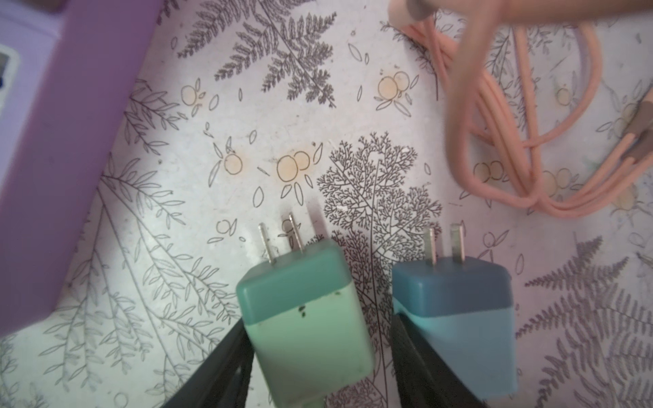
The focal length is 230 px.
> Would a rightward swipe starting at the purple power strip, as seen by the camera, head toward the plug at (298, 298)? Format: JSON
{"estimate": "yes"}
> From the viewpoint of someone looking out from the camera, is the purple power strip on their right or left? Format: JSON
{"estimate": "left"}
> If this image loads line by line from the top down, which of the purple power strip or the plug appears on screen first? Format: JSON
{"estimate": "the purple power strip"}
